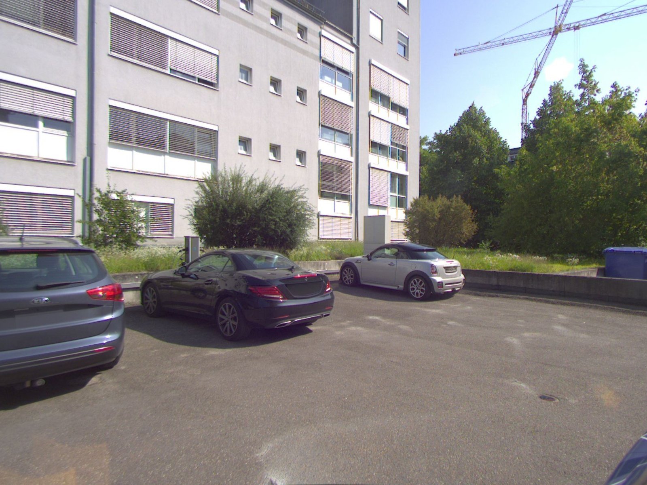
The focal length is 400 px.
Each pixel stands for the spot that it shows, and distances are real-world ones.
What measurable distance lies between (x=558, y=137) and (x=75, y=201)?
20807 millimetres

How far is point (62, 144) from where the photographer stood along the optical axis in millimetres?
12853

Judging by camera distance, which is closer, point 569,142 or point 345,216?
point 569,142

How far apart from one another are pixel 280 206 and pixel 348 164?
11.6 meters

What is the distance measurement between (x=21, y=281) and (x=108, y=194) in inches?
442

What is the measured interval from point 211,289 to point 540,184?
1691cm

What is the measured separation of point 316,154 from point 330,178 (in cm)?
375

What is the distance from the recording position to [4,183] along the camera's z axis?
11.7 meters

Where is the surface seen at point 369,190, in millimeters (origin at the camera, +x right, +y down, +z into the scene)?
(2784, -3007, 24207)

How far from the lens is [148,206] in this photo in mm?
14788

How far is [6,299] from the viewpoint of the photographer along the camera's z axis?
3466mm

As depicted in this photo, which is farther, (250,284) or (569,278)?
(569,278)

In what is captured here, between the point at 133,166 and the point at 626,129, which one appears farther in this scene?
the point at 626,129

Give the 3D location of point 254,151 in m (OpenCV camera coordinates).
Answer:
(-3.09, -3.94, 18.01)

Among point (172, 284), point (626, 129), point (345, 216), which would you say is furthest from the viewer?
point (345, 216)

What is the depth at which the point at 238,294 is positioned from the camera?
5740mm

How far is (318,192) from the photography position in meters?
21.0

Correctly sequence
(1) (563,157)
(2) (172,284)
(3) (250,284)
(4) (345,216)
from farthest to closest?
1. (4) (345,216)
2. (1) (563,157)
3. (2) (172,284)
4. (3) (250,284)

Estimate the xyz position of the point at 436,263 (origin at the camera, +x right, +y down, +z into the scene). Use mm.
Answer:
(2813, 505, 9904)

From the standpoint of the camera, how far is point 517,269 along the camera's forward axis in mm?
10777

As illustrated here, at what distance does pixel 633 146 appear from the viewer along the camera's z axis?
15.0 metres

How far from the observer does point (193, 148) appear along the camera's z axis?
52.4 ft

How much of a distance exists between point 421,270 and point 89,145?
1128 centimetres
